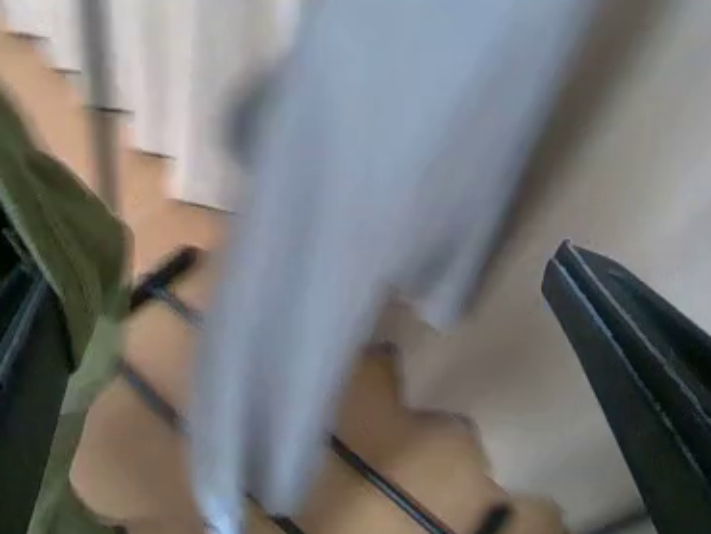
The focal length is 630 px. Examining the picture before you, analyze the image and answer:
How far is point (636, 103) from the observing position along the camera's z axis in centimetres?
56.0

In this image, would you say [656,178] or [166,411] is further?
[166,411]

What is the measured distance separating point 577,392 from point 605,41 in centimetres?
47.2

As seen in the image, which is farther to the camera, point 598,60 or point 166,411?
point 166,411

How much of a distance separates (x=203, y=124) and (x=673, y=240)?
2.375 feet

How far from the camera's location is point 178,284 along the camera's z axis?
1.135m

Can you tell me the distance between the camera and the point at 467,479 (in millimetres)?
1023

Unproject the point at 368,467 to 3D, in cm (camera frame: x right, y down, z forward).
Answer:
(1.7, 31.5, 99.0)

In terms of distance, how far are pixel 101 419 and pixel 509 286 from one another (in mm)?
666

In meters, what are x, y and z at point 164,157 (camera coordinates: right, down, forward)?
(-0.395, -0.226, 1.264)

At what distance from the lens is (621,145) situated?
59.3cm

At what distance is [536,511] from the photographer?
3.381 ft

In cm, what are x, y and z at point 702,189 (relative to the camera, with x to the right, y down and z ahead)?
(29.4, -6.6, 58.4)

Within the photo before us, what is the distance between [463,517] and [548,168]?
23.29 inches

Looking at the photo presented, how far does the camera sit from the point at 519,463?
1.015 meters

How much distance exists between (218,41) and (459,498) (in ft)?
2.569

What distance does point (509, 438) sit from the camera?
1.000 m

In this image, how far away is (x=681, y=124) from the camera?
554 millimetres

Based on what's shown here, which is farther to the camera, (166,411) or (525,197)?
(166,411)

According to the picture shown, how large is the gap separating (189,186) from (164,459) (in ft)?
1.670

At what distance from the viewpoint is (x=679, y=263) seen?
64.4 centimetres
